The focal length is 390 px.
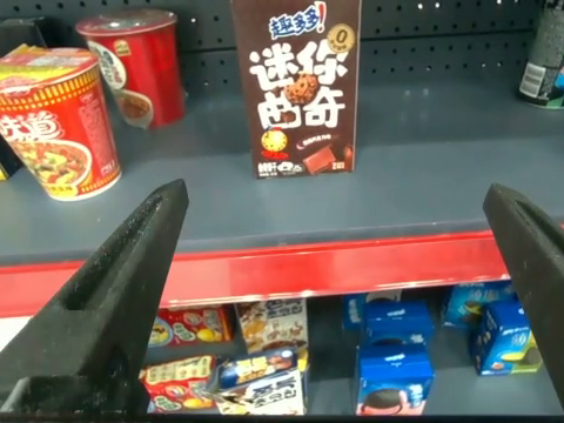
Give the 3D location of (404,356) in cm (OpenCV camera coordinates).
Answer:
(16.3, 19.0, 49.3)

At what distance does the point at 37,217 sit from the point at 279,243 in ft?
0.670

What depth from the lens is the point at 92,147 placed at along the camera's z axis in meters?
0.322

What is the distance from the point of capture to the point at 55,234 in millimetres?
310

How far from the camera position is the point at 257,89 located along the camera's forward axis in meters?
0.293

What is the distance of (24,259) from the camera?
29.6 centimetres

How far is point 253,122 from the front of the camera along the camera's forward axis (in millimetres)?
311

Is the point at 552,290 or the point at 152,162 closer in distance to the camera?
the point at 552,290

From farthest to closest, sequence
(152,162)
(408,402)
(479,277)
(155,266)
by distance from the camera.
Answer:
(408,402) → (152,162) → (479,277) → (155,266)

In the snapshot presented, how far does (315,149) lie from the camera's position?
0.328 metres

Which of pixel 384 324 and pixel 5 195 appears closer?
pixel 5 195

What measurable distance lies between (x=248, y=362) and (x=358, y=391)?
0.152 metres

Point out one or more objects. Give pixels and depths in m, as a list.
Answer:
- red paper noodle cup (41,119): 0.289 m
- brown cardboard cookie box (297,88): 0.292 m

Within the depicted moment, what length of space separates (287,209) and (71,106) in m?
0.179

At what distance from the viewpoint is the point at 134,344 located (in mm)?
89

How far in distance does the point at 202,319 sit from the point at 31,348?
1.956 ft

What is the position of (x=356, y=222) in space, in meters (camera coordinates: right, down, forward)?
(0.059, 0.008, 0.292)

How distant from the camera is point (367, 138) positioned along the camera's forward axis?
397 millimetres
